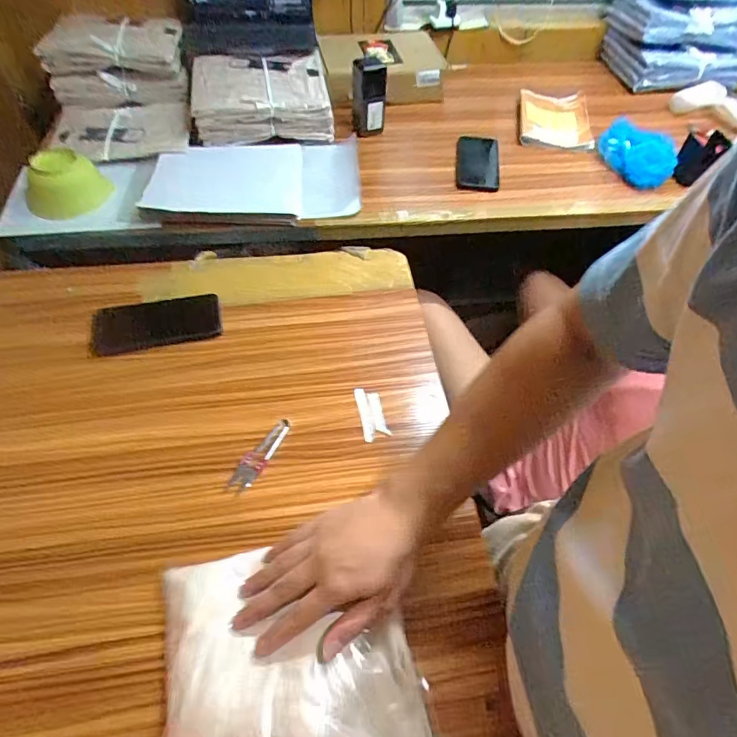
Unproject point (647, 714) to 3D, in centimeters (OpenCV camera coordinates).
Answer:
(14.4, 17.9, 25.0)

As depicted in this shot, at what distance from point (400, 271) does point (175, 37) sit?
2.304ft

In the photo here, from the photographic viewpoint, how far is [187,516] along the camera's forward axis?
1.686 ft

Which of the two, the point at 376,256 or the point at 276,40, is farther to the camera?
the point at 276,40

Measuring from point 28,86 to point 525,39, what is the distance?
1.096 m

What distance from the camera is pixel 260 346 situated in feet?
2.145

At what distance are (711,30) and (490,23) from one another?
47.8cm

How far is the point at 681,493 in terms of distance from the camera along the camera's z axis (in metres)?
0.238

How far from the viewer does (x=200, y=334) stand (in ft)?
2.171

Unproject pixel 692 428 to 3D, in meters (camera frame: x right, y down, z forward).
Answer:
(0.158, 0.029, 0.236)

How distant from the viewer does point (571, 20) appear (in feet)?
3.896

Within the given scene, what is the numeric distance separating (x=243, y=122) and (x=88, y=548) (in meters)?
0.739

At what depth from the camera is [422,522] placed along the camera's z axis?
418 millimetres

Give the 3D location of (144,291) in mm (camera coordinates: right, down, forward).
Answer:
(-324, -112, 701)

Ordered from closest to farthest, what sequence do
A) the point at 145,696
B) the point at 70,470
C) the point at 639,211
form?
the point at 145,696 < the point at 70,470 < the point at 639,211

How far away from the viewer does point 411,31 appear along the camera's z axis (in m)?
1.126

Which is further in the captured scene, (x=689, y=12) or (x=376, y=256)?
(x=689, y=12)

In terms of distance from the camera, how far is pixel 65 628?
447 mm

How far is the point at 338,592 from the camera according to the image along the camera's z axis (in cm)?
40.7

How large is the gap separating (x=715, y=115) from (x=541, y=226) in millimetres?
553

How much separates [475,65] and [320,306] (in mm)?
845

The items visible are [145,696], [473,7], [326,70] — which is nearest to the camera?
[145,696]

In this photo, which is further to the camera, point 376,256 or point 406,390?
point 376,256
